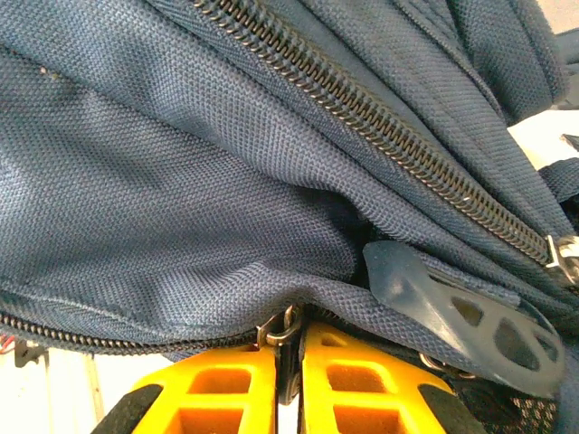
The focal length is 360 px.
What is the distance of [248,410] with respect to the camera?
0.056m

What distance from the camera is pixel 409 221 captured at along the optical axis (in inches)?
3.30

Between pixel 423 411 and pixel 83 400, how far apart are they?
0.385 m

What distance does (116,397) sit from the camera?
32.1 centimetres

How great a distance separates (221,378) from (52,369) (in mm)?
417

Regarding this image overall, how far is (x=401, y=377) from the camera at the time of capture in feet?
0.215

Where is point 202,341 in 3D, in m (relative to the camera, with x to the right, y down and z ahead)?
(-0.019, 0.028, 0.080)

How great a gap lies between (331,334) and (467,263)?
3.7 cm

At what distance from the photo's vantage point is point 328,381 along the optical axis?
6.5 cm

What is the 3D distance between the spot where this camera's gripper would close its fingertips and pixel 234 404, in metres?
0.037

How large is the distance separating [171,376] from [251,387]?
0.016 m

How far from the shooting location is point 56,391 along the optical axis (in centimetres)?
36.2

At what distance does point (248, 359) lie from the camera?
0.237 feet

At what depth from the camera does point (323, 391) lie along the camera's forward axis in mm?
61

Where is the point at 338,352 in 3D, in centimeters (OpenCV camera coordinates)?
(1.1, 2.9, 7.5)

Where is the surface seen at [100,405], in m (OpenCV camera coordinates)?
(-0.172, 0.176, 0.325)

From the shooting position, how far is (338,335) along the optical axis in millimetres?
83

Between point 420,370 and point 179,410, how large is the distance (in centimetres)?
4.4

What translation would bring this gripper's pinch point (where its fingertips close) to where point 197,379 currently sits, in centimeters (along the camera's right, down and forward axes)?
(-1.8, -0.2, -2.5)

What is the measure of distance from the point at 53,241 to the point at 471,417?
3.24 inches
